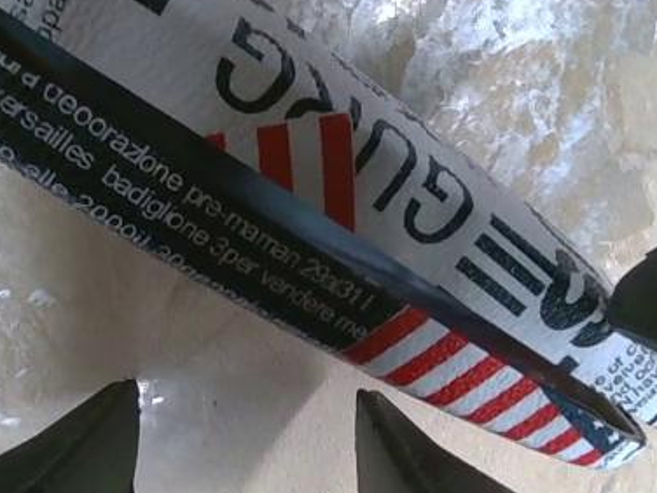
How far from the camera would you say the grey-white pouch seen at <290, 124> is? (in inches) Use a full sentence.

The distance from the camera to the grey-white pouch seen at <290, 124> is 3.2 inches.

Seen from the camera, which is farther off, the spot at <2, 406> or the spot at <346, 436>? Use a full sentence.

Of the spot at <2, 406> and the spot at <346, 436>, the more remote from the camera is the spot at <346, 436>.

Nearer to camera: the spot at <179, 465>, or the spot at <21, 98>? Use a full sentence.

Of the two, the spot at <179, 465> and the spot at <21, 98>, the one nearest the camera is the spot at <21, 98>.

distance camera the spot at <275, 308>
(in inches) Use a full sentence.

Relative to the camera, the spot at <275, 308> sits at a depth of 3.7 inches.

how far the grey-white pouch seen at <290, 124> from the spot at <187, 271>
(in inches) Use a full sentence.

The grey-white pouch seen at <290, 124> and the spot at <187, 271> sit about 0.9 inches from each other.

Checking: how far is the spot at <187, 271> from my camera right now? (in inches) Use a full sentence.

The depth at the spot at <187, 271> is 3.5 inches.

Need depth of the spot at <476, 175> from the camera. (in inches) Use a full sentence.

From where the picture was taken, the spot at <476, 175> is about 3.9 inches away.

